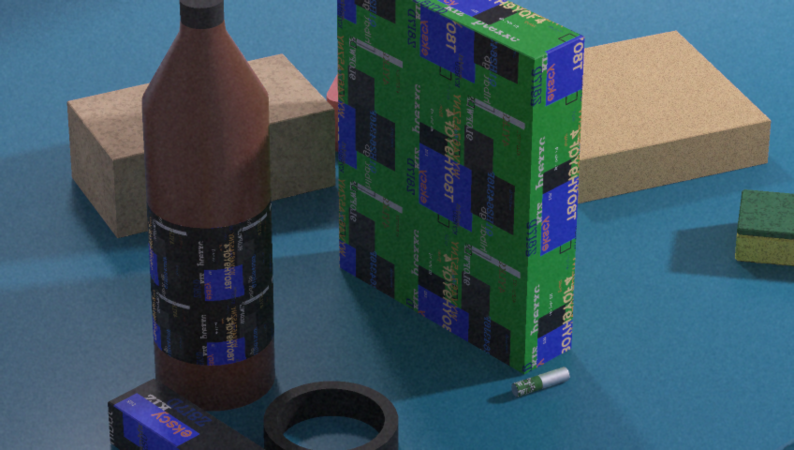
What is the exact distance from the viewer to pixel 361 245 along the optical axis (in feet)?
7.159

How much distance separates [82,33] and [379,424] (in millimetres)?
667

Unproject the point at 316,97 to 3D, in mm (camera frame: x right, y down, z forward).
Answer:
(-65, -103, 2298)

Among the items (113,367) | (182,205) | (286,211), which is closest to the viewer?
(182,205)

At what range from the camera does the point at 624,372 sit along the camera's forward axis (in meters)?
2.095

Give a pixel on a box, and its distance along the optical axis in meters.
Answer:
(661, 118), 2.333 meters

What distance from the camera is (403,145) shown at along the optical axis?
2.098 metres

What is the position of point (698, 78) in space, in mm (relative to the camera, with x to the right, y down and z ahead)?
(253, -123, 2392)

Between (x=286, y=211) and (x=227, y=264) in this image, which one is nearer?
(x=227, y=264)

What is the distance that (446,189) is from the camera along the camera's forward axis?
2079 millimetres

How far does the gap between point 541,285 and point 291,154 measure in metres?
0.310

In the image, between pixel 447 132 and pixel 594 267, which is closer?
pixel 447 132

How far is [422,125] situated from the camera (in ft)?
6.796

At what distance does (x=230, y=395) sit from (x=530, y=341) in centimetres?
22.3

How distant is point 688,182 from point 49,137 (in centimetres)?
53.6

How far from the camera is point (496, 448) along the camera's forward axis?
2.014m

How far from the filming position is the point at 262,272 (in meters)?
2.014

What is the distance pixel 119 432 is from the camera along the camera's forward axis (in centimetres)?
200.2
